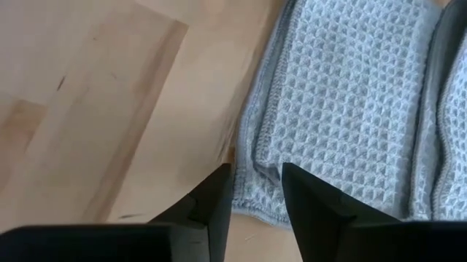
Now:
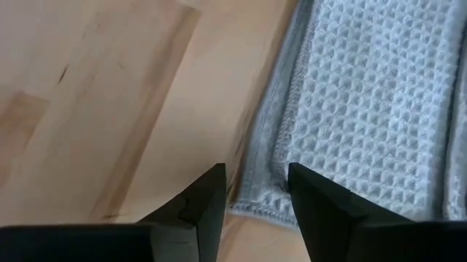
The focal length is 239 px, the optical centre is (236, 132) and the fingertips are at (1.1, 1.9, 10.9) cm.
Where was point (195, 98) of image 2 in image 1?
[183, 104]
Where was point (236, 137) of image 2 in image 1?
[220, 138]
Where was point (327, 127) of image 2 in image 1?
[304, 131]
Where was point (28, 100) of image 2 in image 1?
[27, 107]
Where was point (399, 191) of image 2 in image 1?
[370, 189]
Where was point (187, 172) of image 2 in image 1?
[178, 171]
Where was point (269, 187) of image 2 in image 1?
[257, 185]
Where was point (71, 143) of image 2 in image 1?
[68, 145]
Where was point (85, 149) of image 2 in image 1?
[81, 152]
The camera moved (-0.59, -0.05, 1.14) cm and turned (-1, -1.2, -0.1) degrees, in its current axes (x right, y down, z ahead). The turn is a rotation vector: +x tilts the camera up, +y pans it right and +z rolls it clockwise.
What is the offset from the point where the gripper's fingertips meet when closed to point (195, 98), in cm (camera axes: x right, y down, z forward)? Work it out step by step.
In image 1: (183, 104)
Lens distortion: small
With the camera's turn undone = (183, 104) rotated by (1, 1.2, 0.1) degrees = (188, 100)
Shift in x = 188 - 195 = -7 px, too small to triangulate
Depth: about 11.6 cm
Right of the camera = (x - centre x) * depth / focal length = (195 - 236) * 11.6 / 239 = -2.0 cm
Down from the camera = (y - centre y) * depth / focal length = (98 - 132) * 11.6 / 239 = -1.7 cm
Offset = (right, down, depth) - fingertips = (-2.0, -1.7, 11.6) - (1.1, 1.9, 10.9) = (-3.1, -3.6, 0.7) cm
If I closed now, would that point be between the fingertips? no
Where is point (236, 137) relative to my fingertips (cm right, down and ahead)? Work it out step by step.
In image 1: (220, 138)
Lens distortion: small, but there's too little parallax to triangulate reliably
Depth: about 11.8 cm
Right of the camera = (x - centre x) * depth / focal length = (236 - 236) * 11.8 / 239 = 0.0 cm
Down from the camera = (y - centre y) * depth / focal length = (137 - 132) * 11.8 / 239 = 0.2 cm
Offset = (right, down, depth) - fingertips = (0.0, 0.2, 11.8) - (1.1, 1.9, 10.9) = (-1.1, -1.7, 0.9) cm
If I closed now, would that point be between the fingertips? maybe
